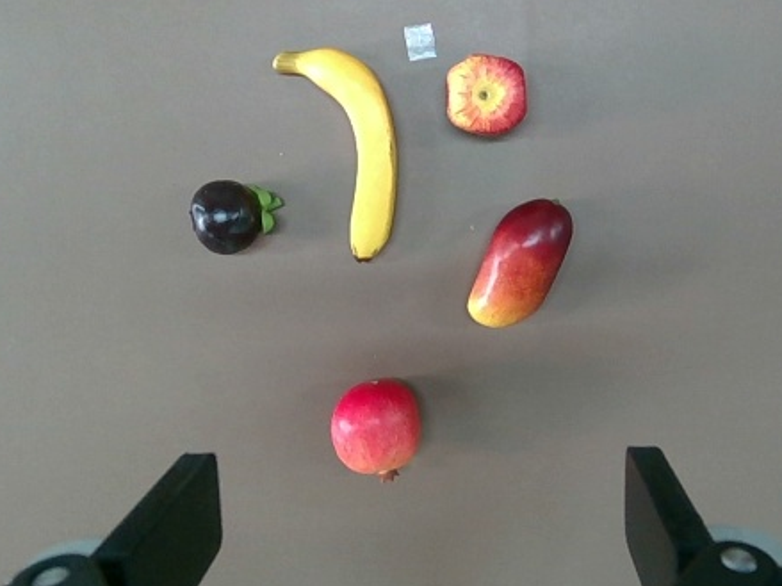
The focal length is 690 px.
- the apple at (487, 91) breadth: 6cm
- spatial distance the banana at (335, 72) to the small white tag at (419, 36): 8cm
- the apple at (487, 91) z distance from camera: 55cm
